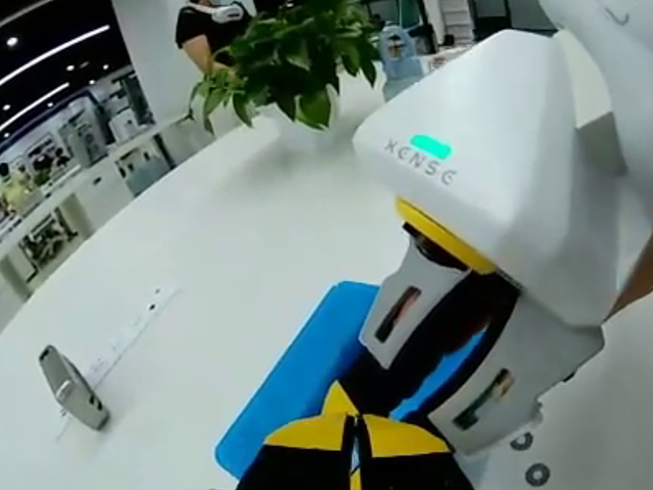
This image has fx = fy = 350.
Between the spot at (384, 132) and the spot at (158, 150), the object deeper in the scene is the spot at (158, 150).
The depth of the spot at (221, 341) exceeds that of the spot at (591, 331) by 26.2 cm.
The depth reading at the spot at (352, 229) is 42.6 cm.
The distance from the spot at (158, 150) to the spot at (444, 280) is 388.4 cm.
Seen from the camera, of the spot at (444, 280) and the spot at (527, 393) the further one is the spot at (444, 280).
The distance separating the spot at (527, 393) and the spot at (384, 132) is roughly 9.0 cm.
